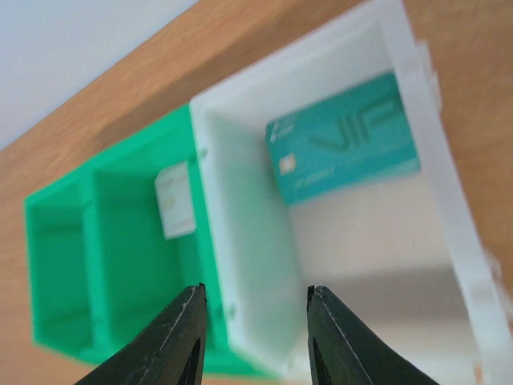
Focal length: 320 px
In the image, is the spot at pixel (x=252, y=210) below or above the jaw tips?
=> above
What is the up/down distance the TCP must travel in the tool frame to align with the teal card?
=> up by 1.9 centimeters
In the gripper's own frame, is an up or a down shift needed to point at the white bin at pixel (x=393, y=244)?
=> down
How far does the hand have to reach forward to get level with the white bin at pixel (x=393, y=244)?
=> 9.0 centimeters
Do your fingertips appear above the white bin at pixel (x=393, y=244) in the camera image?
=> no
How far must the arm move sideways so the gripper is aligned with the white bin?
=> right by 8.4 centimeters
